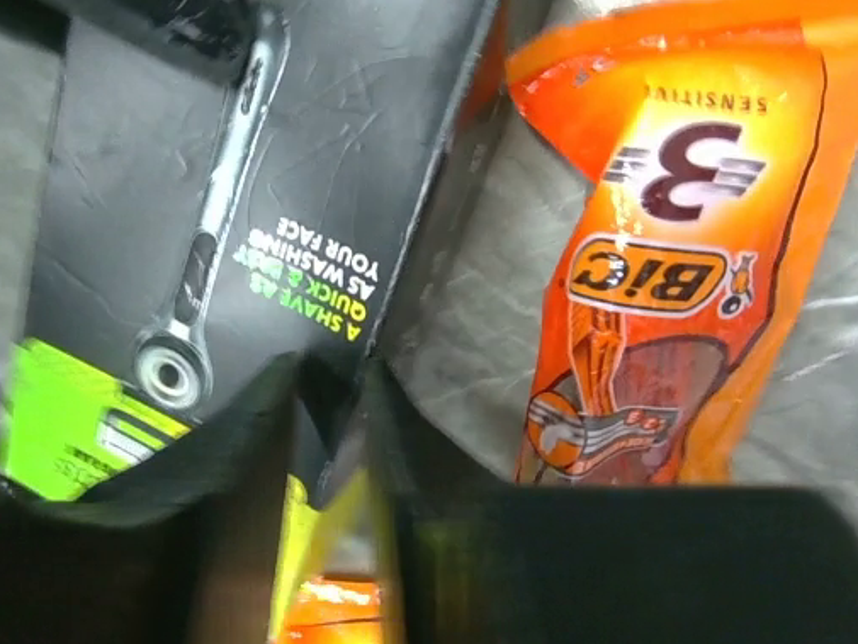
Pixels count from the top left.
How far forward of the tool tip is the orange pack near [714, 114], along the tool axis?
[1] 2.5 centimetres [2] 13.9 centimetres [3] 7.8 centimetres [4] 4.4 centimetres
1
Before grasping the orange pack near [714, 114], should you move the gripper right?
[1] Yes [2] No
1
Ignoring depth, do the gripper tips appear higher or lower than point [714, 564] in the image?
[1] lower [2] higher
2
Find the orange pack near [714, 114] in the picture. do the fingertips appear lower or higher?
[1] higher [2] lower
2
